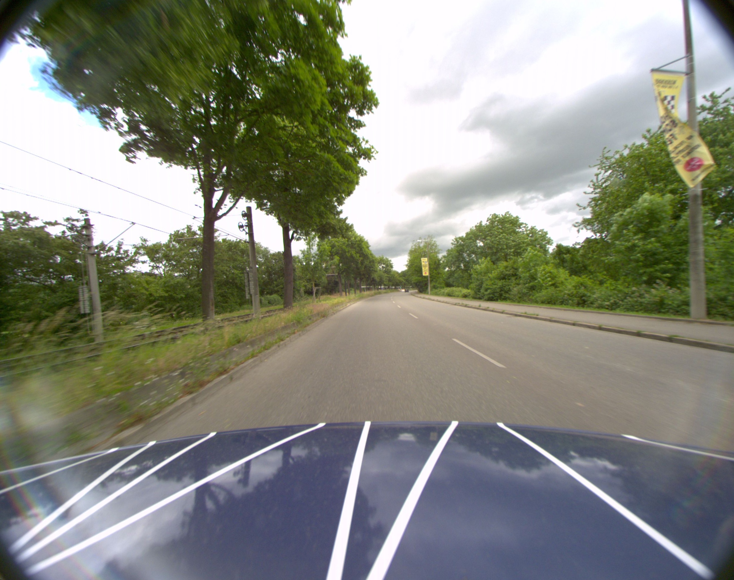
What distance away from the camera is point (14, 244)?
43.1 feet

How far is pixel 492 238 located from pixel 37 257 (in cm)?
5022

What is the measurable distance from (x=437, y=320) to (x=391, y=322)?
94.4 inches

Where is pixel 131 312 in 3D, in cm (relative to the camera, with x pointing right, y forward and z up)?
(-2096, 2281, -173)

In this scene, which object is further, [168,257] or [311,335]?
[168,257]

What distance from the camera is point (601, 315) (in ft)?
36.2

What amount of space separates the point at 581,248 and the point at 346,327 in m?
26.8

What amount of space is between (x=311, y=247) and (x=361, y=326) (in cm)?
1375

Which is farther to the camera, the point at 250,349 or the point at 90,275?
the point at 90,275

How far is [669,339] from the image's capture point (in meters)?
6.57

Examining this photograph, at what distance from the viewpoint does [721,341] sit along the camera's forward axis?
6178mm

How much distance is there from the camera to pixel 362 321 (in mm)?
13987

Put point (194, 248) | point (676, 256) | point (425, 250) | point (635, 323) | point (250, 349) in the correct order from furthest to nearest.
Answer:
point (425, 250), point (194, 248), point (676, 256), point (635, 323), point (250, 349)

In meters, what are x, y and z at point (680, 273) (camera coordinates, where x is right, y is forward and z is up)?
(13.17, 10.88, 0.83)

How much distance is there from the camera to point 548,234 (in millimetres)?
48274

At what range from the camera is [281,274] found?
5581cm

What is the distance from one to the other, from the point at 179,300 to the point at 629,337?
30717mm

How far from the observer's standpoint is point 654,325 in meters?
8.41

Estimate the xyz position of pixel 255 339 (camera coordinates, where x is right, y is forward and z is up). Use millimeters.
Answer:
(-3271, 7495, -1343)

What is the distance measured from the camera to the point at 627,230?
12.8 metres

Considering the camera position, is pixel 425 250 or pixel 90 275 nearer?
pixel 90 275

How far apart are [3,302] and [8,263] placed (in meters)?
2.49

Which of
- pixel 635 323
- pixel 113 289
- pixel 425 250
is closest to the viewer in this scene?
pixel 635 323
